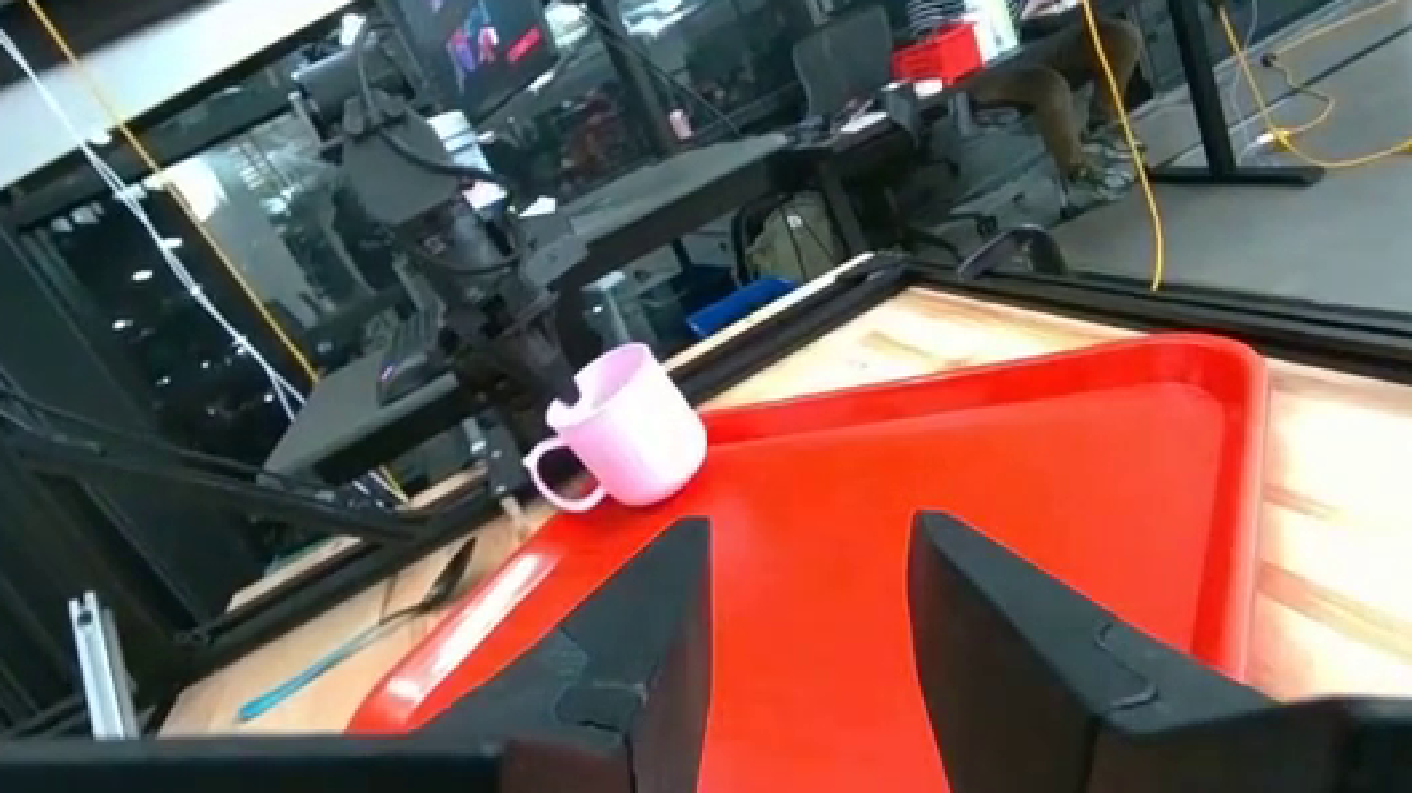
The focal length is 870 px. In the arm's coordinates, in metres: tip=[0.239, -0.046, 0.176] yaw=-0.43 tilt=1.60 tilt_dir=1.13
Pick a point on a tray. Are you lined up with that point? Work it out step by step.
Tray: at (882, 500)
Spot straight below the gripper: below the image
Gap right in the image ≈ 0.001 m
Gap up in the image ≈ 0.353 m
Image right, in the arm's axes = (cos(yaw), sin(yaw)) = (cos(-0.43), sin(-0.43)) = (0.909, -0.417)
Image up, in the arm's axes = (-sin(yaw), cos(yaw)) = (0.417, 0.909)
Move = gap right × image right + gap up × image up = 0.001 × (0.909, -0.417) + 0.353 × (0.417, 0.909) = (0.148, 0.320) m
Target = tip + move = (0.239, -0.046) + (0.148, 0.320) = (0.387, 0.274) m
Length of the move = √(0.148² + 0.320²) = 0.353 m
Lined up (within 0.02 m)? 0.353 ≥ 0.02, so no
